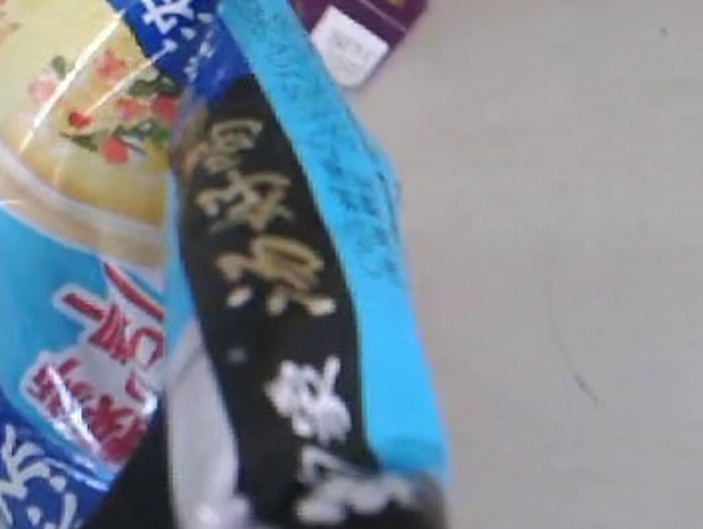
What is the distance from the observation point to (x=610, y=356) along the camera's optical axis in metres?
0.218

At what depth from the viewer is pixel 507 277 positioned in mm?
233

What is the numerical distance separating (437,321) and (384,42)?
0.071 meters

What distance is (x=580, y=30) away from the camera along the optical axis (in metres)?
0.234

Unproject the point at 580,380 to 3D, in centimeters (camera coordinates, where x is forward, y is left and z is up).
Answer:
(22.1, -4.9, -2.5)

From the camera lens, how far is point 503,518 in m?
0.224

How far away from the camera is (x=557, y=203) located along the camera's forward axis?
0.230 metres

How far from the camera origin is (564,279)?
0.226 m

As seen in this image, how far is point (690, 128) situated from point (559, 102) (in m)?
0.030

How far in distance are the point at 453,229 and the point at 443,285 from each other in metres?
0.014

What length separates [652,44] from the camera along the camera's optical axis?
225mm

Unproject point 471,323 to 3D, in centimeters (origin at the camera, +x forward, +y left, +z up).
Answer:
(23.6, -2.8, -1.4)

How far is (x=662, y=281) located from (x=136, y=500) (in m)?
0.161

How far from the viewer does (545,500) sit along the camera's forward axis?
0.220m

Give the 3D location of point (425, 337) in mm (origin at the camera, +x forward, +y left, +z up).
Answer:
(241, -18, -17)

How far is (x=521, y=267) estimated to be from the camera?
23.2cm

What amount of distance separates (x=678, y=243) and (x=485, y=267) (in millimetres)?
43
